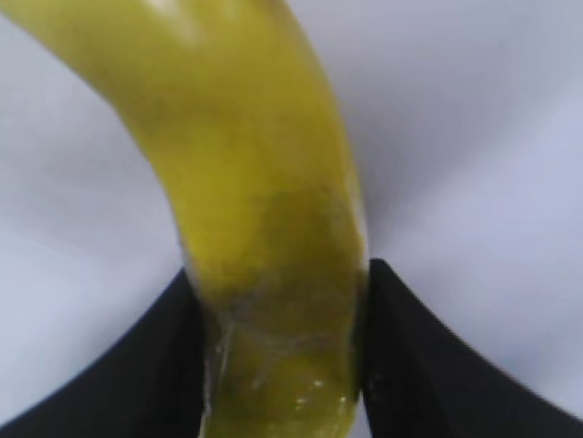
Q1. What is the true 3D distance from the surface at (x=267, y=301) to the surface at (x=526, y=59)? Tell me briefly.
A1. About 2.9 inches.

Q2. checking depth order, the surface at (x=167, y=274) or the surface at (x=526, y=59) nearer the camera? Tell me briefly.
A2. Going with the surface at (x=526, y=59).

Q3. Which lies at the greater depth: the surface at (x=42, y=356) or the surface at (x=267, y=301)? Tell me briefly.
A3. The farther one is the surface at (x=42, y=356).

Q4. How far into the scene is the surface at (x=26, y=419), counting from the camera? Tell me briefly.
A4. I'd say 2.7 inches.

